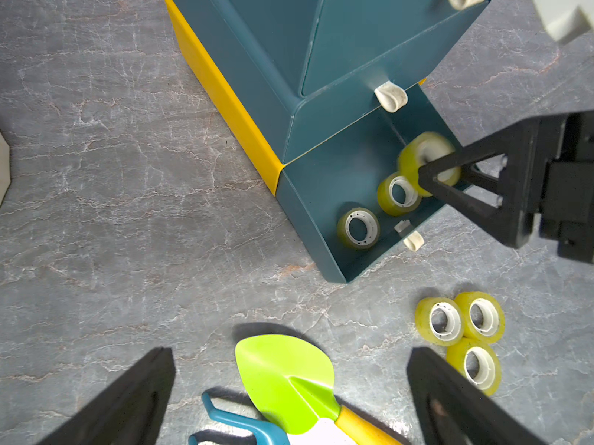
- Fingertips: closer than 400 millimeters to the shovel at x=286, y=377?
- Yes
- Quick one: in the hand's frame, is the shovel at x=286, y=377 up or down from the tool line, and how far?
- Down by 144 millimeters
